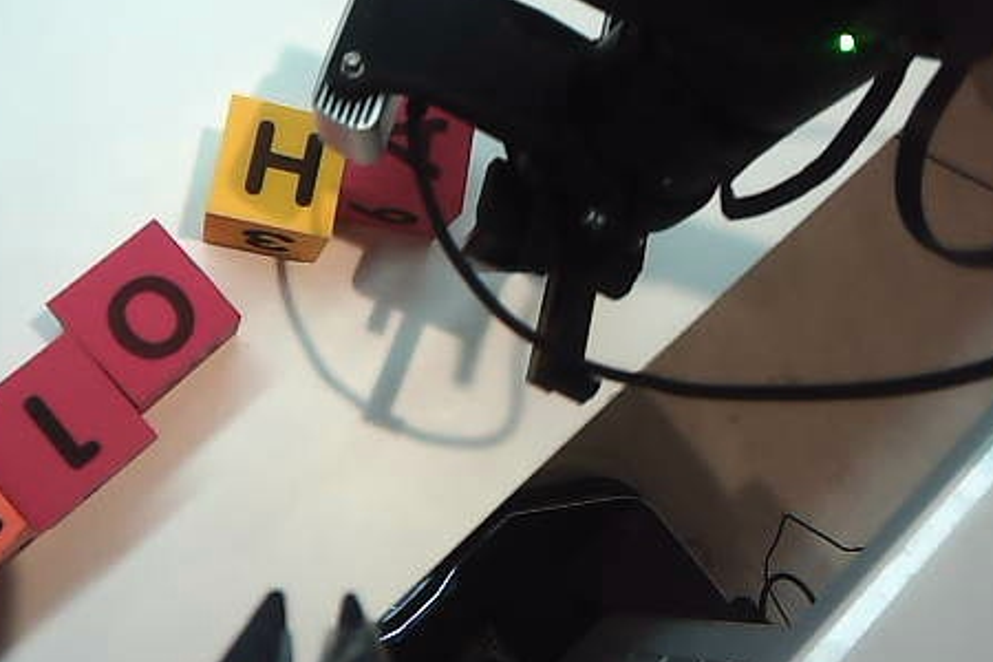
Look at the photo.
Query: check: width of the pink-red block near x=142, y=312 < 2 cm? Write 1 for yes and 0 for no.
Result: 0
